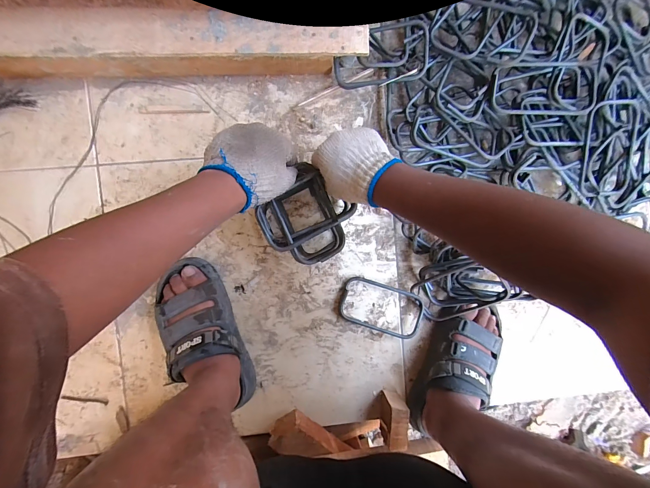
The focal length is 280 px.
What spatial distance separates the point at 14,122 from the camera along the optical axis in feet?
1.504

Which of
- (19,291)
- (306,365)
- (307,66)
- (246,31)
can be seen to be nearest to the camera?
(19,291)

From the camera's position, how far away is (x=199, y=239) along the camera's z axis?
10.77 inches

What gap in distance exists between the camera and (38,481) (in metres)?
0.158

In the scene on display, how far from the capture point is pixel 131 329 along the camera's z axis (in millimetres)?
496

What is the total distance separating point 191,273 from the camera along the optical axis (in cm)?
46.5

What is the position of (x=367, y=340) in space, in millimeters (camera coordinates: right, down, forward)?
(77, 177, 520)

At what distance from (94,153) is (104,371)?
0.378m

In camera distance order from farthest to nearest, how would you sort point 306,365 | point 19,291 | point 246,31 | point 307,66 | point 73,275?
point 306,365, point 307,66, point 246,31, point 73,275, point 19,291

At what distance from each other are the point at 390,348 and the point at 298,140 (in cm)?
41.0

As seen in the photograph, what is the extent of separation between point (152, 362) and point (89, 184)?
32.2cm

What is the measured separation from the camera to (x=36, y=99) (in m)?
0.447

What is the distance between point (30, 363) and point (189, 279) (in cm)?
31.6

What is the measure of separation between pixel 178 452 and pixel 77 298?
123 mm

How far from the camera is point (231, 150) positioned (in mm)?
315

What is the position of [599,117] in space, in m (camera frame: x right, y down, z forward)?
(0.442, -0.204, 0.457)

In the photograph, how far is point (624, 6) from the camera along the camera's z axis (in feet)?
1.644

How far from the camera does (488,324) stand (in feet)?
1.633

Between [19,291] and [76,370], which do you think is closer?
[19,291]

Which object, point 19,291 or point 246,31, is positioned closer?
point 19,291

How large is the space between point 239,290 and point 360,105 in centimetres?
38.8

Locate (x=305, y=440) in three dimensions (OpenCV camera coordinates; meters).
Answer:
(-0.032, 0.329, 0.476)

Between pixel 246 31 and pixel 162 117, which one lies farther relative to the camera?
pixel 162 117
